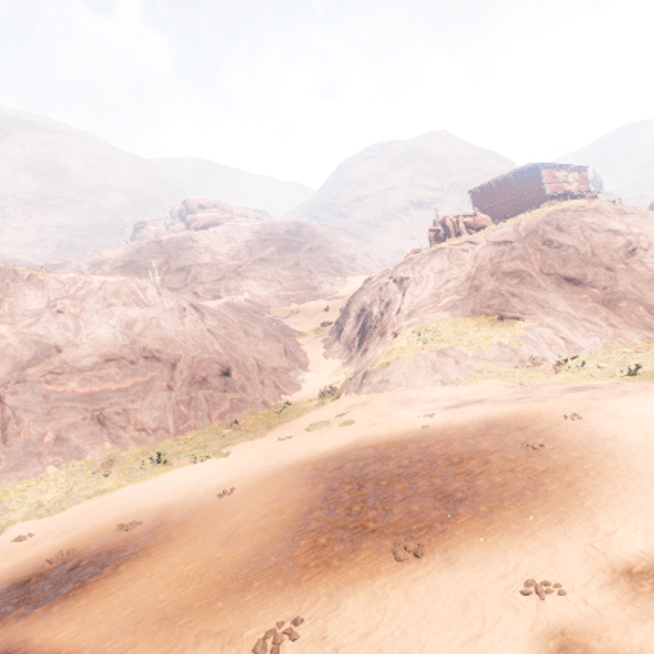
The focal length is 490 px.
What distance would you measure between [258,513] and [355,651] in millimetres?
6107

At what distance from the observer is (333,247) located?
2619 inches

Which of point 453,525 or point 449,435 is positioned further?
point 449,435

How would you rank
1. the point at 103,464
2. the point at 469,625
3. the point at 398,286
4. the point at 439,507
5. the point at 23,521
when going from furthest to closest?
the point at 398,286
the point at 103,464
the point at 23,521
the point at 439,507
the point at 469,625

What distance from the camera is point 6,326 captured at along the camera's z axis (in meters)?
27.3

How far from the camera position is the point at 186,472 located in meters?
18.1

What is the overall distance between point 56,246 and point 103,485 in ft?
237

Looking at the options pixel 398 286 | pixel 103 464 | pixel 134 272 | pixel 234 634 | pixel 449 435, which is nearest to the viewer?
pixel 234 634

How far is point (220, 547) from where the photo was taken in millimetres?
10781

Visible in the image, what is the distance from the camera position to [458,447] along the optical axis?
13574 mm

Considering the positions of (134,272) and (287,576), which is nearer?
(287,576)

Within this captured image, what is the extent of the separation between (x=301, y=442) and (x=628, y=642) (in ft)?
45.2

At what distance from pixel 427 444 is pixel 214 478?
23.0 feet

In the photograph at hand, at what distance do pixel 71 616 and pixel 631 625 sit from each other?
29.2 ft

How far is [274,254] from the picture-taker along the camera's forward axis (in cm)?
6303

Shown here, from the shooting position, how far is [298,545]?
390 inches

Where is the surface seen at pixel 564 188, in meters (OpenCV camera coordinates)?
(23.26, -13.66, 46.23)

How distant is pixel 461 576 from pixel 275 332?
1254 inches

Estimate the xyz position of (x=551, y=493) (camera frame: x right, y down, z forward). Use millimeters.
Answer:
(4302, 3138, 9475)

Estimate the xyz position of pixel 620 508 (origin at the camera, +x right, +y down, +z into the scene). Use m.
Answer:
(4.92, 3.00, 8.27)

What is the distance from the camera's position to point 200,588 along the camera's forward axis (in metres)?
9.15

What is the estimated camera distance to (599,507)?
846 cm

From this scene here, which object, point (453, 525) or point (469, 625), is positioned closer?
point (469, 625)
